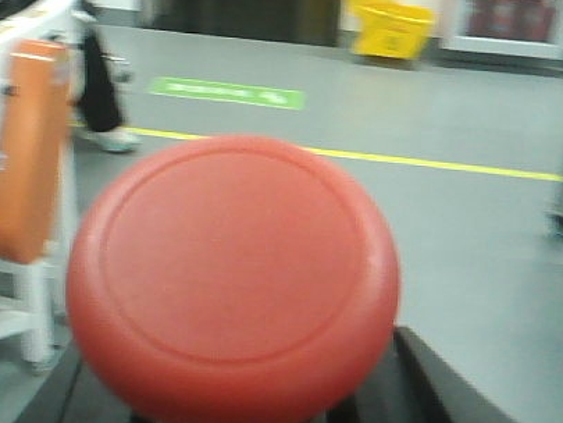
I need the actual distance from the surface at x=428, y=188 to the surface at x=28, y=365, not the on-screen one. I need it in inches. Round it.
66 in
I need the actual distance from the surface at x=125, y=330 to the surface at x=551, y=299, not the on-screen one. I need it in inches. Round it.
87 in
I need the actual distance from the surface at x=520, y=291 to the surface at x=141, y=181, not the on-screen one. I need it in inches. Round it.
87 in
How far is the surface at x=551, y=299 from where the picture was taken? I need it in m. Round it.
2.11 m
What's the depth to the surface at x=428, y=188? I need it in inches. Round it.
107 in
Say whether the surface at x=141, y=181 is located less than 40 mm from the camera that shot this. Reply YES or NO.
NO
